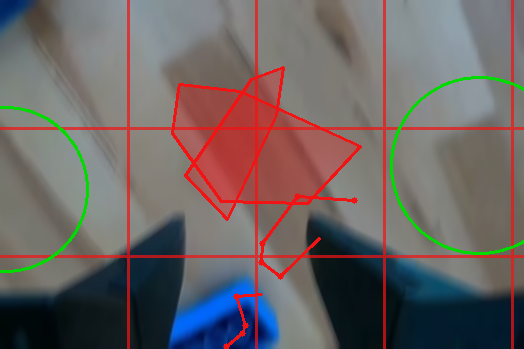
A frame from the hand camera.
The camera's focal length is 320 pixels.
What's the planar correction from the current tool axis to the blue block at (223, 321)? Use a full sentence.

The lateral and vertical move bringing the gripper in line with the blue block at (223, 321) is 0.8 centimeters left and 8.3 centimeters down.

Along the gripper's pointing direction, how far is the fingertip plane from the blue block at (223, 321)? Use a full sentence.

The gripper's remaining advance to be level with the blue block at (223, 321) is 4.1 centimeters.

